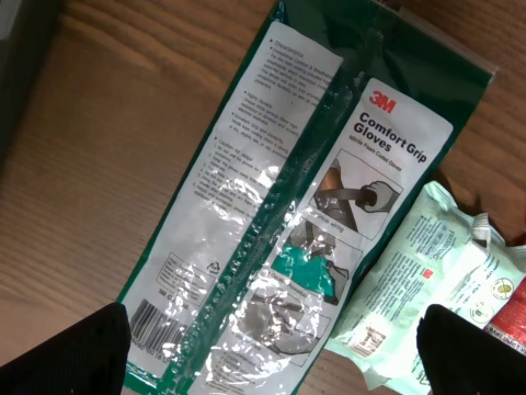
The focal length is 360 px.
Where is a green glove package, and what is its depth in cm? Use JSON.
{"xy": [350, 102], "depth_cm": 21.1}
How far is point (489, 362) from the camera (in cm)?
6.6
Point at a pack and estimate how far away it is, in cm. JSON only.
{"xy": [447, 264], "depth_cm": 21.2}
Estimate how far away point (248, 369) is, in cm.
23.5
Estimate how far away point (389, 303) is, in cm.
21.9
